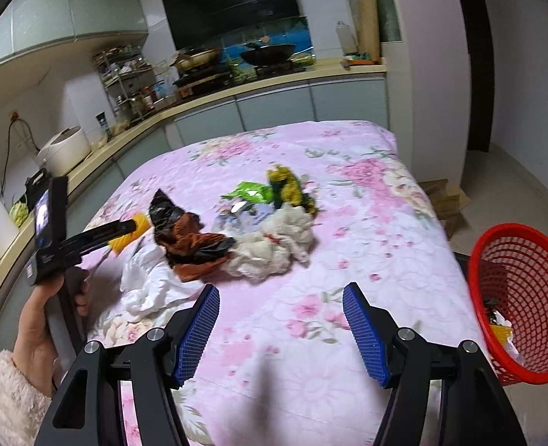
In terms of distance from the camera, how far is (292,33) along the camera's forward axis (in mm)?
1191

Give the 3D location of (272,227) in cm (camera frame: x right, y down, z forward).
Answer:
(-0.2, 0.4, 21.4)

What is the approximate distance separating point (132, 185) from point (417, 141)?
104.2 centimetres

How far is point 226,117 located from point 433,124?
3.184 ft

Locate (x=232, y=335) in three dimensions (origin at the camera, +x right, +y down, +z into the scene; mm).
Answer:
(-35, 91, 175)

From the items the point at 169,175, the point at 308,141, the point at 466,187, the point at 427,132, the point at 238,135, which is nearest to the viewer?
the point at 308,141

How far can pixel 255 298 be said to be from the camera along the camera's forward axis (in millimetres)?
200

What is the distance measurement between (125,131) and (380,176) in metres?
1.32

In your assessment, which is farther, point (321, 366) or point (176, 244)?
point (176, 244)

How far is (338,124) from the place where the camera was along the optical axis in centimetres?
49.6

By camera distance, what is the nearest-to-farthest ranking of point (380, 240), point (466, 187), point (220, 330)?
point (220, 330) → point (380, 240) → point (466, 187)

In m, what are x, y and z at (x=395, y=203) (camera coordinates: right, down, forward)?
(0.138, -0.023, 0.241)

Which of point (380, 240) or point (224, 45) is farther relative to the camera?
point (224, 45)

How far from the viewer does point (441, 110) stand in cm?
71.0

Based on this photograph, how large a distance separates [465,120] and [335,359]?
3.680 feet

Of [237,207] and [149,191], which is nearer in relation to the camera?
[237,207]

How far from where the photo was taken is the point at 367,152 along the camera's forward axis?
0.36m

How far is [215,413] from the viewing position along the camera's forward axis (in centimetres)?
12.2

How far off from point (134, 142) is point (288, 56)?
94.2cm

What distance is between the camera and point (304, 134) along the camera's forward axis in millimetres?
471

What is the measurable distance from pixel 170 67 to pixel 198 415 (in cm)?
188.8

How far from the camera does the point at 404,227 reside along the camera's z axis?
21.2cm

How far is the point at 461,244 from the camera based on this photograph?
0.90 m
